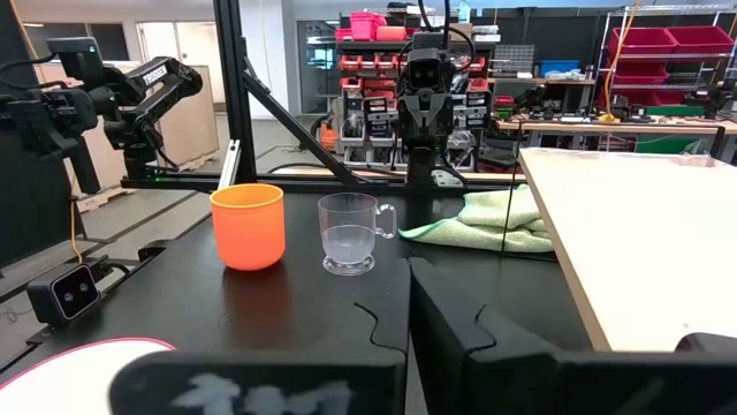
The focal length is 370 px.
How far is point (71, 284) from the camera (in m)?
0.367
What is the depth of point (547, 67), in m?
3.733
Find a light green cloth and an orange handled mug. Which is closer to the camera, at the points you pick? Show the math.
Light green cloth: at (475, 229), depth: about 53.2 cm
Orange handled mug: at (251, 242), depth: about 44.1 cm
Compare the depths: 44.1 < 53.2
Closer to the camera: orange handled mug
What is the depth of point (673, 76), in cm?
356.6
